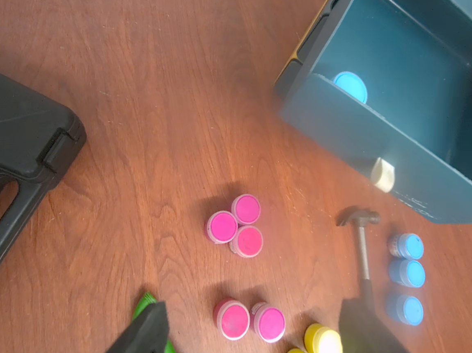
In this picture, how far from the camera is the pink cans located at (234, 225)? Answer in cm. No need to be exact.
Approximately 31cm.

